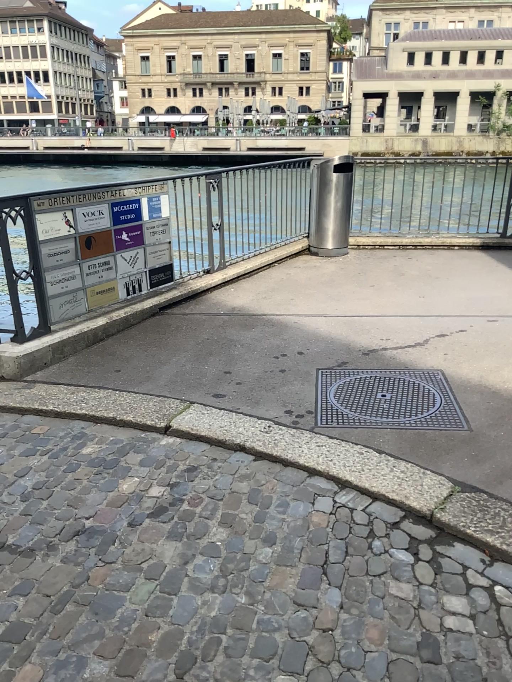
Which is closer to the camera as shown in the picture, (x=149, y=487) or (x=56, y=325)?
(x=149, y=487)

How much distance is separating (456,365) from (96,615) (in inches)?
108

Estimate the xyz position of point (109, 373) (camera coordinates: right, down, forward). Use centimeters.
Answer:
(-100, 27, 389)

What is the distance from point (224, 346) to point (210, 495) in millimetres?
1766

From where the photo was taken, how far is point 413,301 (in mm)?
4840

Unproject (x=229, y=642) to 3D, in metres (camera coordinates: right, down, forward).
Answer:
(-0.08, 0.99, 1.81)

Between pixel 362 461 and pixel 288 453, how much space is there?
38 centimetres

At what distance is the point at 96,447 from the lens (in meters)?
3.08

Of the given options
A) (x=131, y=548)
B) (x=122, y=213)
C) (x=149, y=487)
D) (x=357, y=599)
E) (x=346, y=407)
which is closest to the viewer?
(x=357, y=599)

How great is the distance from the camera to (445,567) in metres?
2.14

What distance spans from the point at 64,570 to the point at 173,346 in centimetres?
228

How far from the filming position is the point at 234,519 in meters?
2.44

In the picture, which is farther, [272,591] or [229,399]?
[229,399]

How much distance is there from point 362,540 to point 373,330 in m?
2.35

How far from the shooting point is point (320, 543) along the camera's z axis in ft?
7.45

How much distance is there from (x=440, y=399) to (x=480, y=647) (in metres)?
1.73

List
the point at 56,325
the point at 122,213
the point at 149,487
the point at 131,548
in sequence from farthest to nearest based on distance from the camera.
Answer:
the point at 122,213 → the point at 56,325 → the point at 149,487 → the point at 131,548

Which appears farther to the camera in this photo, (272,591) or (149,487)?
(149,487)

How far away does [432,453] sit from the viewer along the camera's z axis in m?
2.83

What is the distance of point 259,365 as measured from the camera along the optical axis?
3939 millimetres

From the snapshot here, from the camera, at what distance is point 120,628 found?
187 cm

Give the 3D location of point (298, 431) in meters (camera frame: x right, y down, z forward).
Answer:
(0.24, 0.54, 3.10)

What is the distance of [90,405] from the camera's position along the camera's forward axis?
3.51 metres
